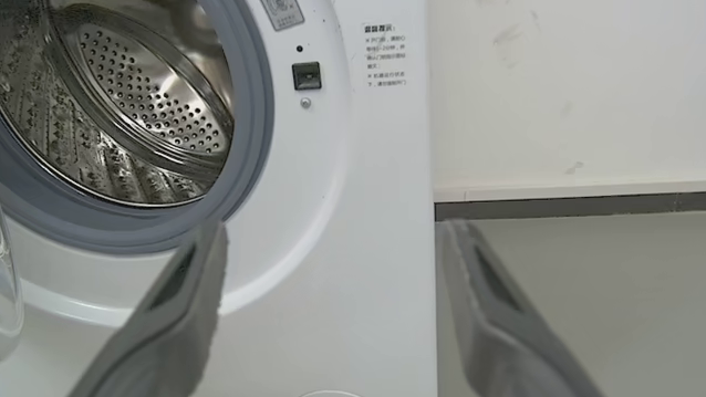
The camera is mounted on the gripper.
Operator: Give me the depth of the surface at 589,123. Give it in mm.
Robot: From the lens, the surface at 589,123 is about 1035 mm away.
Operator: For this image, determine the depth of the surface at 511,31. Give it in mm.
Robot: The distance from the camera to the surface at 511,31 is 970 mm.
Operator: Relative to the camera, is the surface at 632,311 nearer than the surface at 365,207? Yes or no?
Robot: no
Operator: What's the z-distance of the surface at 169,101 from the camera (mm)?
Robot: The depth of the surface at 169,101 is 866 mm.
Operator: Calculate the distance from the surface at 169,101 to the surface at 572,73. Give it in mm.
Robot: The vector from the surface at 169,101 to the surface at 572,73 has a length of 700 mm.
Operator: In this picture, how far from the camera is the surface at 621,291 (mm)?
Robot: The camera sees the surface at 621,291 at a depth of 918 mm.
